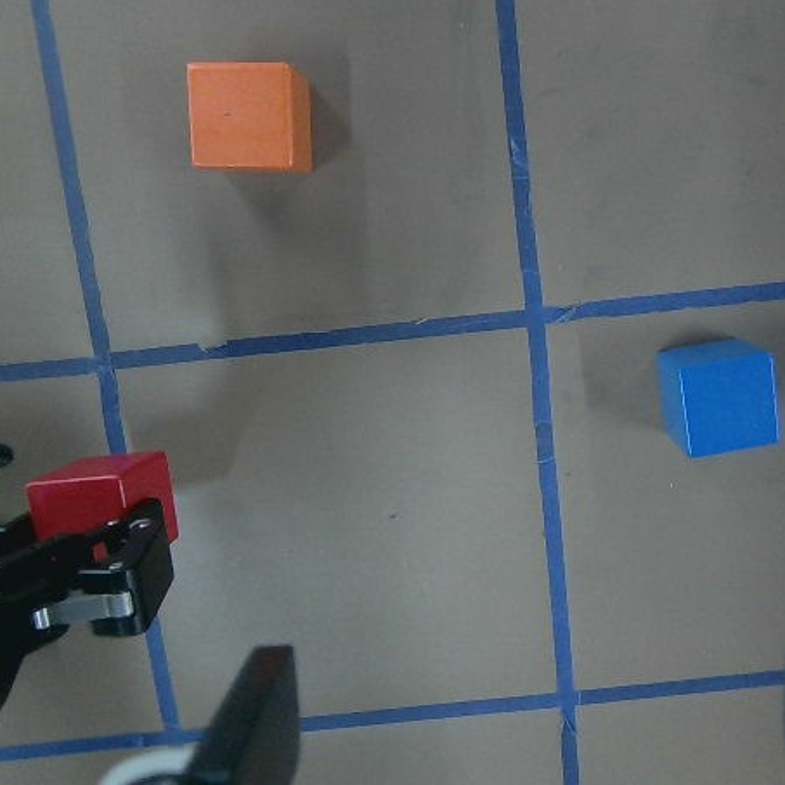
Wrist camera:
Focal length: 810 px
If the fingertips moved straight toward the blue block at (718, 385) and could travel 60 cm, would they fall short of it? Answer yes or no. No
Which way — left or right — should the gripper slide to avoid the red block at (94, 491)? Right
